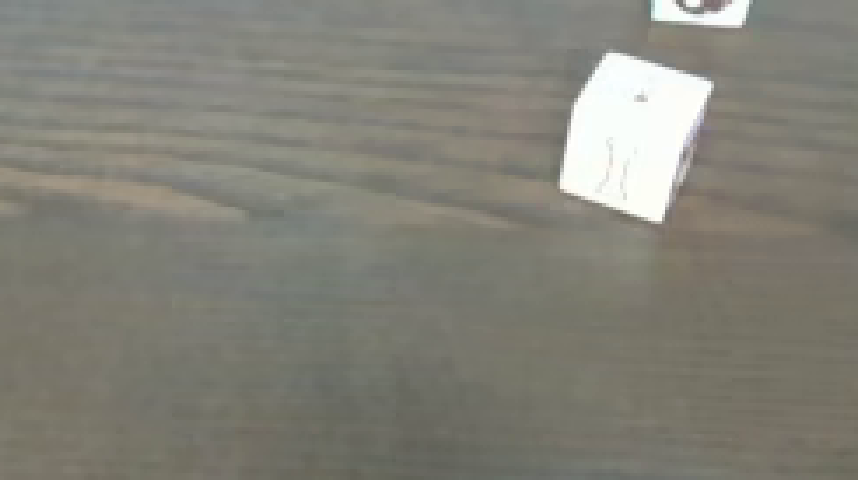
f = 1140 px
(1) I'd like to know the width of the cube at pixel <642, 106>.
(A) 3 cm
(B) 2 cm
Solution: (A)
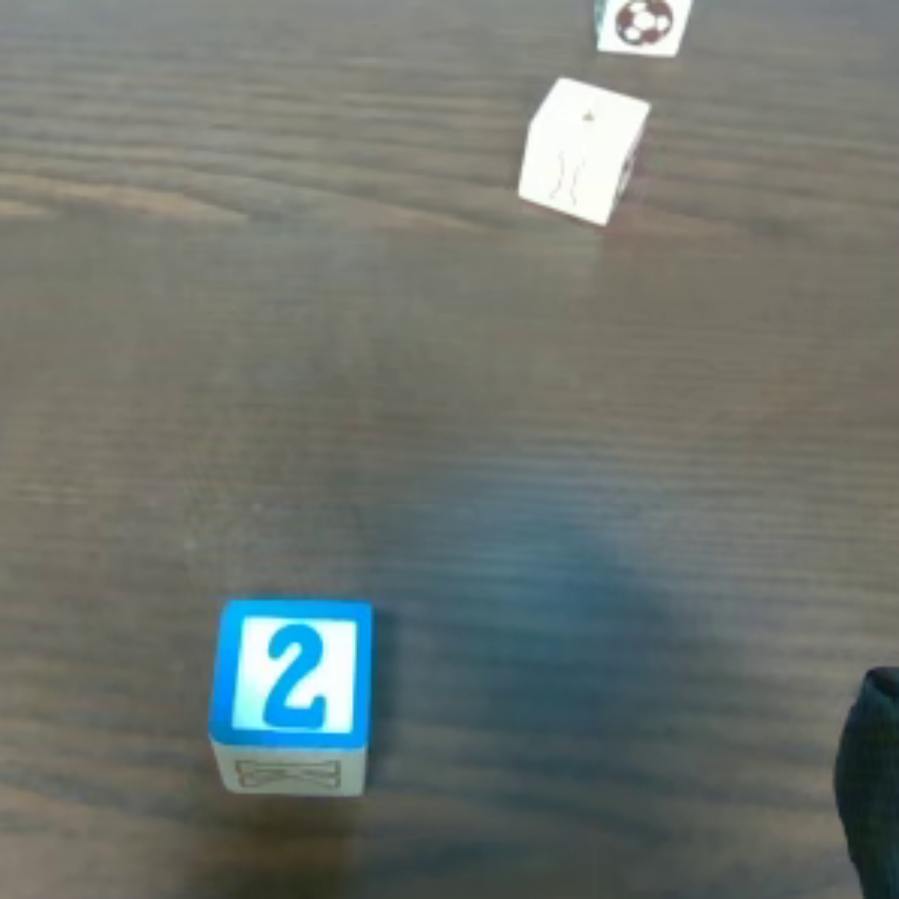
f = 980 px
(2) I'd like to know the width of the block at pixel <294, 644>. [centimeters]
Solution: 3 cm.
